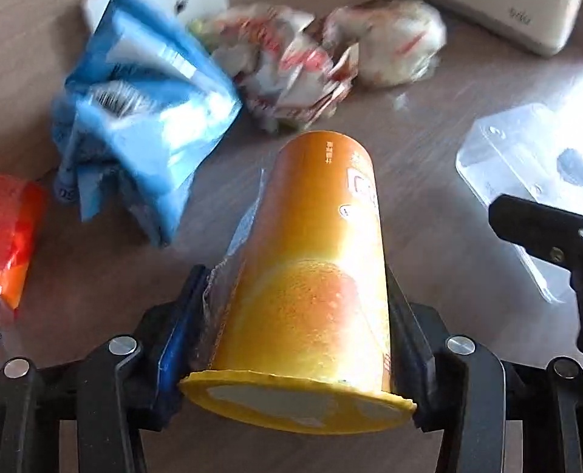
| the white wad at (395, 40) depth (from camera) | 183 millimetres |
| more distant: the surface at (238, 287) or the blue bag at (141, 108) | the blue bag at (141, 108) |
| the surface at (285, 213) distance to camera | 99 millimetres |
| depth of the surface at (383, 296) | 88 millimetres |
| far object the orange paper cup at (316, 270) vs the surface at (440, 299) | the surface at (440, 299) |
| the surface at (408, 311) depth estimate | 87 millimetres |
